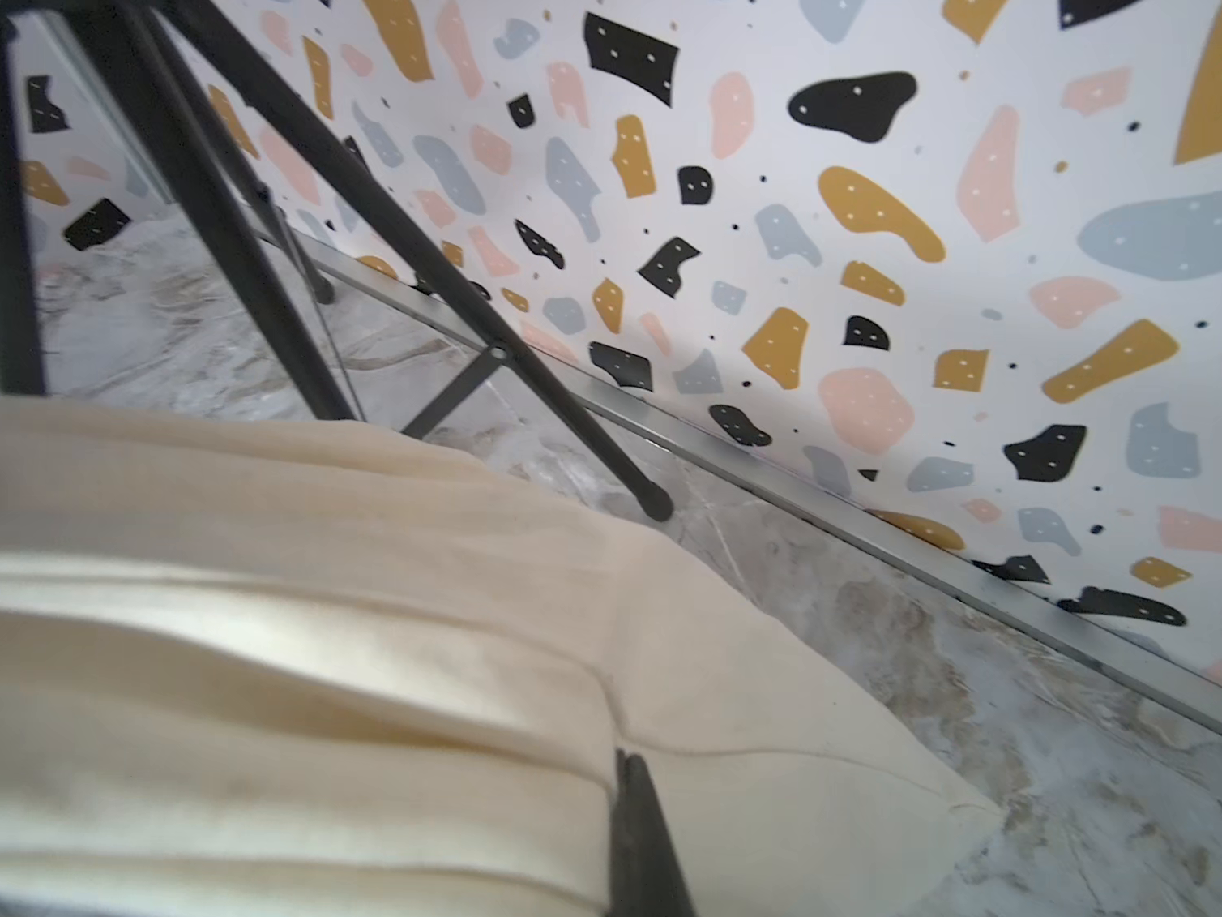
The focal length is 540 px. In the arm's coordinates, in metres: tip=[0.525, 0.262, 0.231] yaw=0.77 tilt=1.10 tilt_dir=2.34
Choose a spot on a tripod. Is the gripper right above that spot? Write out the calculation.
Tripod: at (117, 27)
Going straight down, the gripper lands at: (605, 862)
Gap right in the picture ≈ -0.143 m
Gap up in the picture ≈ 0.175 m
Picture right, in the arm's axes = (cos(yaw), sin(yaw)) = (cos(0.77), sin(0.77)) = (0.718, 0.696)
Picture up, in the arm's axes = (-sin(yaw), cos(yaw)) = (-0.696, 0.718)
Move = gap right * picture right + gap up * picture up = -0.143 * (0.718, 0.696) + 0.175 * (-0.696, 0.718) = (-0.224, 0.026) m
New position = tip + move = (0.525, 0.262) + (-0.224, 0.026) = (0.301, 0.288) m
Length of the move = sqrt((-0.224)^2 + 0.026^2) = 0.226 m
Lined up (within 0.02 m)? 0.226 >= 0.02, so no
